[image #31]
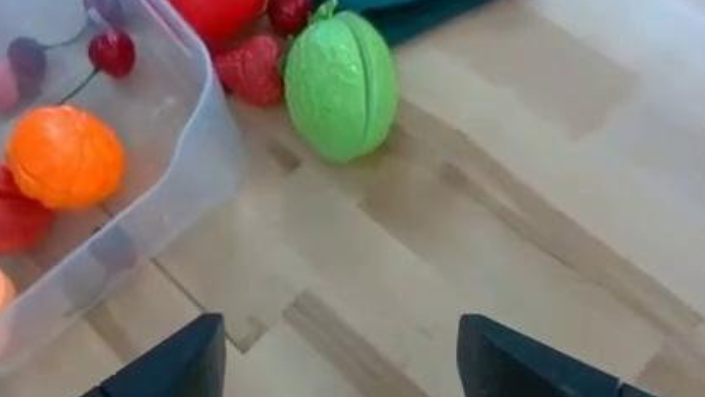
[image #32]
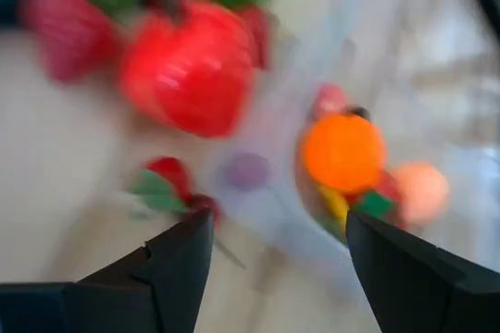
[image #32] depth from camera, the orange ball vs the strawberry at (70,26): farther
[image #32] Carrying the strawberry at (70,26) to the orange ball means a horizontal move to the right in the frame.
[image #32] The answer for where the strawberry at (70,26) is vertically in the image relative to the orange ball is up.
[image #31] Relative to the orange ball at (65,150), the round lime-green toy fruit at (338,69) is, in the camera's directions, 4.7 inches right, 1.3 inches up and 0.4 inches back.
